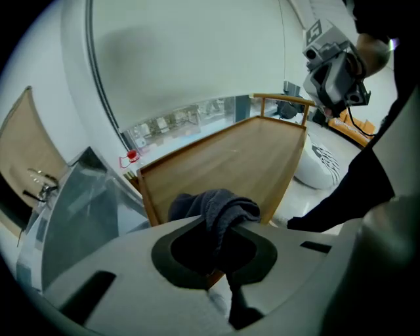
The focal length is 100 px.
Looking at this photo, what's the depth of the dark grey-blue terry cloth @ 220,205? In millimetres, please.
94
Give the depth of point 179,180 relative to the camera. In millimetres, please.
223
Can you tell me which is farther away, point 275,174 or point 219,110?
point 219,110
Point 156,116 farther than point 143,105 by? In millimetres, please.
55
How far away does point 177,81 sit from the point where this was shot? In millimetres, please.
345
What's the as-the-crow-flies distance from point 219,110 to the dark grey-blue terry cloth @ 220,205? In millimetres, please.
906
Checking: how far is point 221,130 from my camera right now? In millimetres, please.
391
